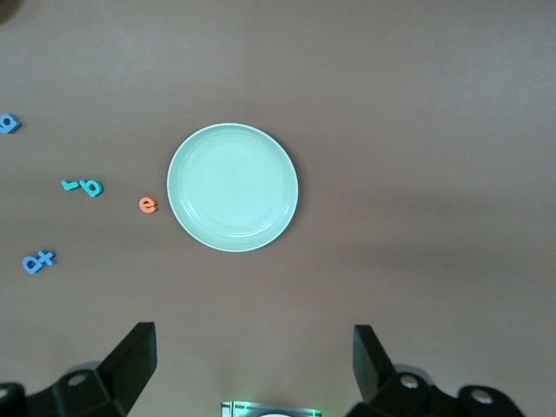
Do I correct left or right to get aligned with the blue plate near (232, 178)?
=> Left.
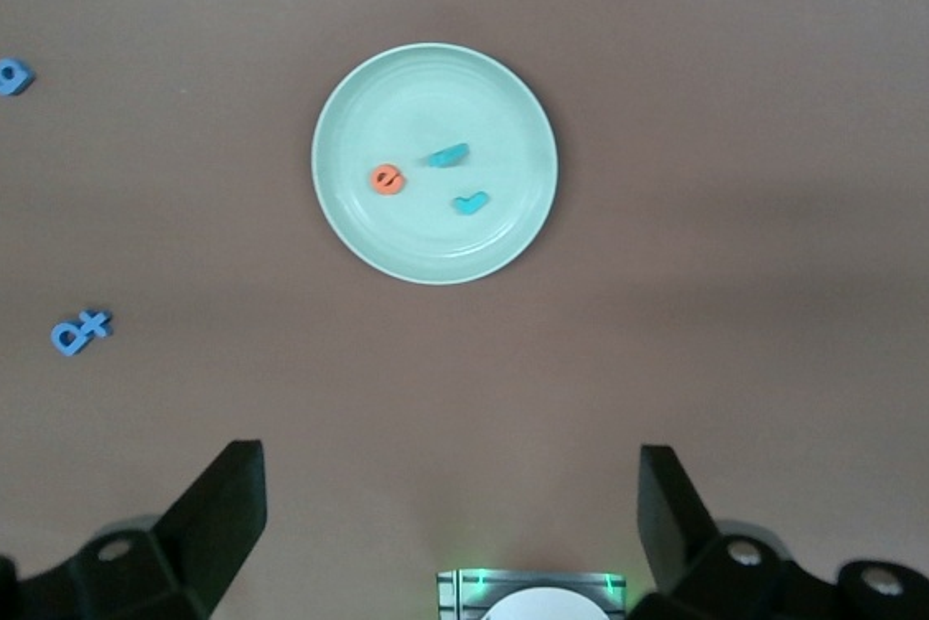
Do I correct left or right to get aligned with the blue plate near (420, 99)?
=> Left.
